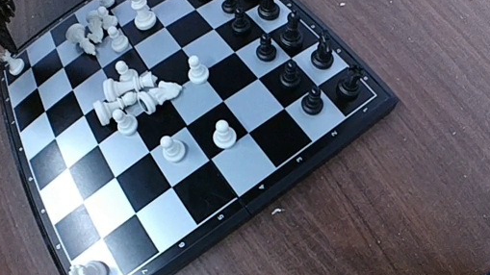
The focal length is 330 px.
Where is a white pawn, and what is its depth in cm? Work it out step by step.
Location: (225, 137)
Endpoints: (224, 120), (224, 148)
Size in pixels = 148 - 120 = 28 px
Physical size ≈ 1.9 cm
Depth = focal length * physical size / size in pixels = 330 * 1.9 / 28 = 22.4 cm
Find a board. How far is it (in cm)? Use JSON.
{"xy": [112, 204], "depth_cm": 20.8}
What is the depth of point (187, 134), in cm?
22.5
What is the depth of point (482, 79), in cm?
26.7
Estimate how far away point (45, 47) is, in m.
0.254
